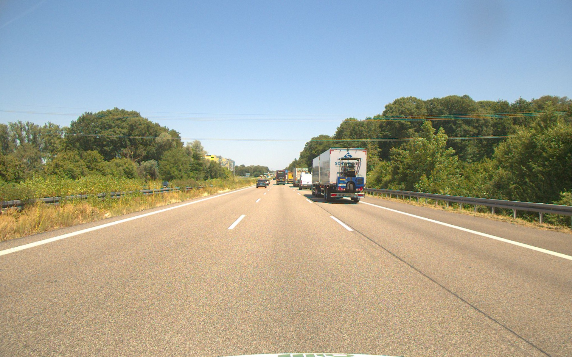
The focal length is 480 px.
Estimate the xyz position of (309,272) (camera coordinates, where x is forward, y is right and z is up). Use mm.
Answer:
(7958, 315, -1526)

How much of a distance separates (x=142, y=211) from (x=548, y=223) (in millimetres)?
16788

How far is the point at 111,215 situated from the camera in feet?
64.4

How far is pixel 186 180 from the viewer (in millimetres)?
45090

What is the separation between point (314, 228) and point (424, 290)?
8.56m

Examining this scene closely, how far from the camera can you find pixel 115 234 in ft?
42.2

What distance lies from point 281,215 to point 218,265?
459 inches

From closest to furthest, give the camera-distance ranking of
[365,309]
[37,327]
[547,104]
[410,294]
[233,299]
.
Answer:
[37,327] < [365,309] < [233,299] < [410,294] < [547,104]

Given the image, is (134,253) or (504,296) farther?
(134,253)

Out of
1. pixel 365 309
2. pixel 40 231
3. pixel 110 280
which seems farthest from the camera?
pixel 40 231

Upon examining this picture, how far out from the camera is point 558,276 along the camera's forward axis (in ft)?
25.8

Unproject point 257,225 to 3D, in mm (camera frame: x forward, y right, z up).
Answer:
(16076, -1104, -1589)

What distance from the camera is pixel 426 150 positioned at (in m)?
41.8

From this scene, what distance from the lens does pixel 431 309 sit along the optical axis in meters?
5.77

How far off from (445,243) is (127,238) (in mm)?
7914

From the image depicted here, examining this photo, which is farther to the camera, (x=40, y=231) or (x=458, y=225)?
(x=458, y=225)

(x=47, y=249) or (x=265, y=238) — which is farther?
(x=265, y=238)

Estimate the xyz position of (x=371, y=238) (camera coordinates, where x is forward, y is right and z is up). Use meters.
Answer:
(12.81, 2.15, -1.59)

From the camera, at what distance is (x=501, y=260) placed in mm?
9433

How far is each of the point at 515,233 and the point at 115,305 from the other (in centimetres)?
1213

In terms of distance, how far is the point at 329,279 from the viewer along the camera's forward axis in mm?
7383

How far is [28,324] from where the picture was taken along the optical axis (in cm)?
497

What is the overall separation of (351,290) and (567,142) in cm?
1847
